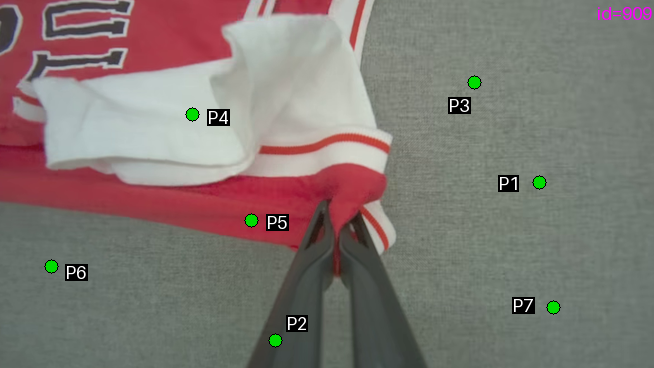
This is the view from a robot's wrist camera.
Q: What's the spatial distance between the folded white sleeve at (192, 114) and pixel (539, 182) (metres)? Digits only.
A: 0.164
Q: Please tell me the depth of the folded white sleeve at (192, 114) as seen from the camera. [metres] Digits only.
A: 0.113
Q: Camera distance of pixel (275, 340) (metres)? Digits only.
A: 0.055
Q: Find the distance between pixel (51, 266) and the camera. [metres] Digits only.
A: 0.137
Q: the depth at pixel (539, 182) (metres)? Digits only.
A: 0.134
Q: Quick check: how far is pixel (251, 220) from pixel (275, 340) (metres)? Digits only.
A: 0.076
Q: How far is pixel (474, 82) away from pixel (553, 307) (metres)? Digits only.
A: 0.116
